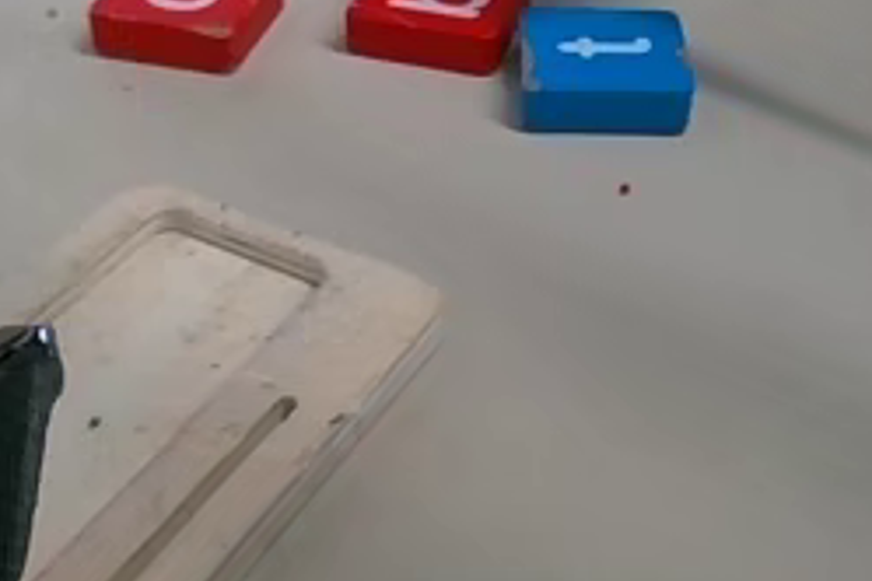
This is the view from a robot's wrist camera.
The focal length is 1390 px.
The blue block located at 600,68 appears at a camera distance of 25 cm.
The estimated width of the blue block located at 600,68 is 3 cm.
